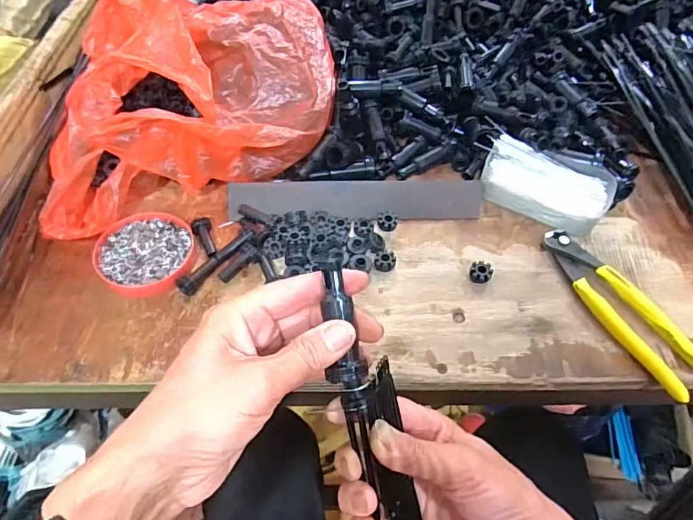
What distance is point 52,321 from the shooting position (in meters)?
0.376

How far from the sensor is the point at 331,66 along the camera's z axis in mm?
502

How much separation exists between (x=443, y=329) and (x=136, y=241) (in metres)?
0.277

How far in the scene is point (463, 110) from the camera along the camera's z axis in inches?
20.01

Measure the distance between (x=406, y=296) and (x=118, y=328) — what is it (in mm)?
238

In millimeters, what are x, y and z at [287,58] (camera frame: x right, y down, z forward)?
(-59, -200, 464)

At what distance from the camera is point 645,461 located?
794mm

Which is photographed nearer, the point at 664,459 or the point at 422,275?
the point at 422,275

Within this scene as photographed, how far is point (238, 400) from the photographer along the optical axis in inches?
8.21

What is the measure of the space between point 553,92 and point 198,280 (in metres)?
0.456

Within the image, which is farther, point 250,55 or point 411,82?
point 411,82

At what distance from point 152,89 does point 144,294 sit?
0.729ft

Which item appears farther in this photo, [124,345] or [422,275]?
[422,275]

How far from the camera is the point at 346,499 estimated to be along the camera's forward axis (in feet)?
0.836

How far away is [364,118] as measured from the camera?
0.484 metres

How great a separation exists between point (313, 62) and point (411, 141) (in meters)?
0.130

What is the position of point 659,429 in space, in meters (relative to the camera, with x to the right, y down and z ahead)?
(0.546, 0.295, 0.816)

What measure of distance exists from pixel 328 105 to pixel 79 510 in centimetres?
39.3

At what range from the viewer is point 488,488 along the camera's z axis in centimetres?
25.1

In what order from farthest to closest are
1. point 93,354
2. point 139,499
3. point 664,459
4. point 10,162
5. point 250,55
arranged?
1. point 664,459
2. point 250,55
3. point 10,162
4. point 93,354
5. point 139,499

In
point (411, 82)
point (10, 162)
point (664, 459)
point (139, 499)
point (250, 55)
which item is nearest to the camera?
point (139, 499)

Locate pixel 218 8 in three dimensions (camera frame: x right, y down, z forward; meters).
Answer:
(-0.133, -0.263, 0.490)

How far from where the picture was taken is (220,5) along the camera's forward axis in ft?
1.641
